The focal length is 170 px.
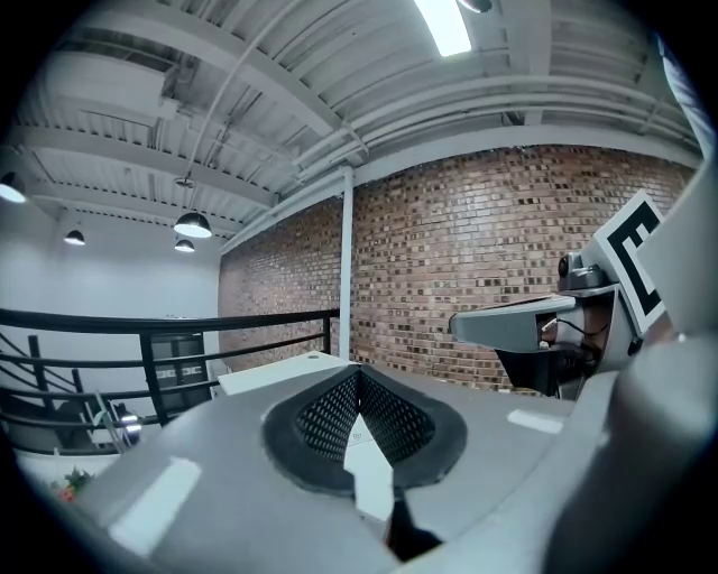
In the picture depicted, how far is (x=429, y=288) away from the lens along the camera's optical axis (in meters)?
1.338

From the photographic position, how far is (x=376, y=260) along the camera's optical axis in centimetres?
162.7

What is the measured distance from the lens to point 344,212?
1.664 meters

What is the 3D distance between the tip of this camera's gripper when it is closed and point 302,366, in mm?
854

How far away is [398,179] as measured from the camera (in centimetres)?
153.5

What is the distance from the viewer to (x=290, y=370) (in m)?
0.745

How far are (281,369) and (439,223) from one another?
1.535 metres

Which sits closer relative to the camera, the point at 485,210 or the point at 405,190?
the point at 485,210

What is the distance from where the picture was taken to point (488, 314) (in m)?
0.109

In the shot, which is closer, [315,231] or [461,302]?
[461,302]

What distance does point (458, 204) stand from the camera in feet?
4.031

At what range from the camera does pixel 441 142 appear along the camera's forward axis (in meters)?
1.269

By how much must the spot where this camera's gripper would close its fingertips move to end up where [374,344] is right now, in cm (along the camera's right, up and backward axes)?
(13.5, -52.1, -146.3)

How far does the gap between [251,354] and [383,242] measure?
11.376 feet

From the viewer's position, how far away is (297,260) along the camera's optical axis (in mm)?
2325

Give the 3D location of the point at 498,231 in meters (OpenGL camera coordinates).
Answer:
(1.066, 0.412, -1.053)

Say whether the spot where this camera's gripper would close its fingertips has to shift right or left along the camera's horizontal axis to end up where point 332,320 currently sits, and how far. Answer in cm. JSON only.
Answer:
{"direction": "left", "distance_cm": 30.9}

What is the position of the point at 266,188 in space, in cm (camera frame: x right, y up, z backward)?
(-170.3, 177.2, -264.4)

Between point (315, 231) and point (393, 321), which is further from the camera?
point (315, 231)

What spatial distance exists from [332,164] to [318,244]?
1.210 metres

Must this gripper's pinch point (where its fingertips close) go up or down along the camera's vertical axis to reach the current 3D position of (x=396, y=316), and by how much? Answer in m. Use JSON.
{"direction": "down", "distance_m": 0.228}

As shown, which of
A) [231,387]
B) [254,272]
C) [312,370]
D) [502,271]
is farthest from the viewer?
[254,272]

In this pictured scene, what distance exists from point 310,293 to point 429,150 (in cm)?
209.5

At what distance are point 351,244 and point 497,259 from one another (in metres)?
1.363

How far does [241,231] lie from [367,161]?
329.7 cm

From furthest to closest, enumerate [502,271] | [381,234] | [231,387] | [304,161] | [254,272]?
1. [254,272]
2. [304,161]
3. [381,234]
4. [502,271]
5. [231,387]

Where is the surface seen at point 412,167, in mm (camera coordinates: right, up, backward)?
(529, 1177, -1456)
